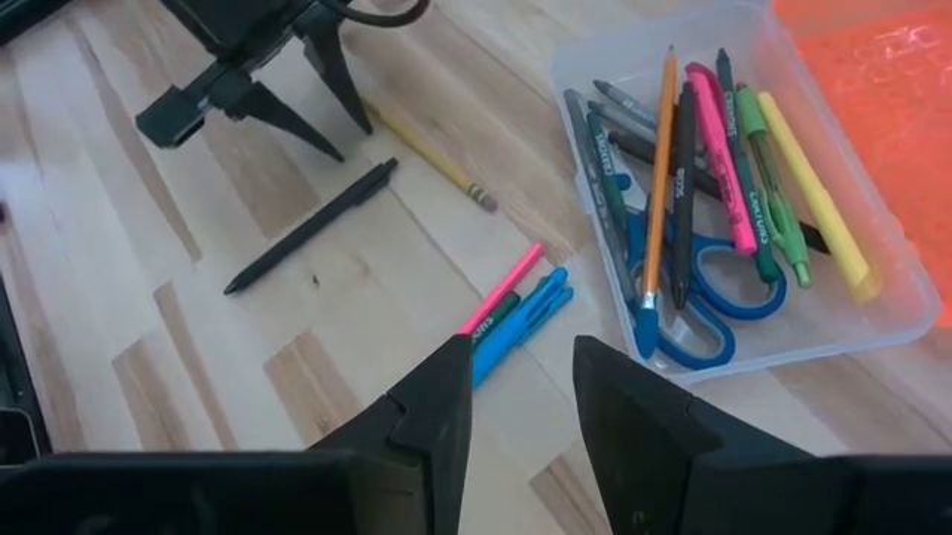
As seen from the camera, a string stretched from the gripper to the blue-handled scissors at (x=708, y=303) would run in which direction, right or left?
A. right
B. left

A.

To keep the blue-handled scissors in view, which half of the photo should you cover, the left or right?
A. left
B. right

A.

